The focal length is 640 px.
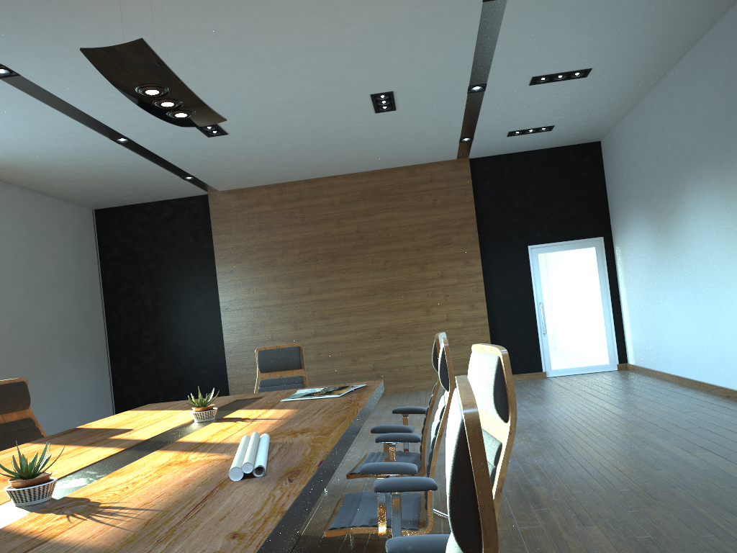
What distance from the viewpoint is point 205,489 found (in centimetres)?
187

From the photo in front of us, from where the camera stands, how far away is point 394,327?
1052cm

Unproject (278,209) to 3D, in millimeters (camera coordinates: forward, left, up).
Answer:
(10726, 1520, 1616)

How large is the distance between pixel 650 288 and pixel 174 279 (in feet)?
24.8

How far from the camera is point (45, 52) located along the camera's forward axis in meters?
5.21

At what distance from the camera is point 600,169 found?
10.3 meters

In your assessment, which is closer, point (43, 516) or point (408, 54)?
point (43, 516)

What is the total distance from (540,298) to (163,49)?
706 cm

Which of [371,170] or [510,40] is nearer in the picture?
[510,40]

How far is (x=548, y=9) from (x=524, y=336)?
590cm

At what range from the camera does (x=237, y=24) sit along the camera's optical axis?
5117 millimetres

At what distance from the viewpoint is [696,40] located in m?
6.54

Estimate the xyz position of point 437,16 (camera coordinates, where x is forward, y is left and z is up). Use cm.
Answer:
(537, -58, 243)

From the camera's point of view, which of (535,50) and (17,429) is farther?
(535,50)

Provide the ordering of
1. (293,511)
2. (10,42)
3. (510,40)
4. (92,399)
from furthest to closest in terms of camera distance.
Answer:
(92,399), (510,40), (10,42), (293,511)

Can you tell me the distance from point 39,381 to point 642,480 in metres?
8.16

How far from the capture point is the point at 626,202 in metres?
9.41

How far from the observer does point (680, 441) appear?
5.08 metres

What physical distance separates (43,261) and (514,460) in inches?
304

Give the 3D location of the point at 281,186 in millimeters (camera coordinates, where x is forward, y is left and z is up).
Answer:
(10731, 1460, 2016)

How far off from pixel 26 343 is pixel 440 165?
6782 mm

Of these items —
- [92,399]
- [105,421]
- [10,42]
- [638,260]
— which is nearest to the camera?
[105,421]

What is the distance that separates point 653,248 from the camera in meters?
8.53
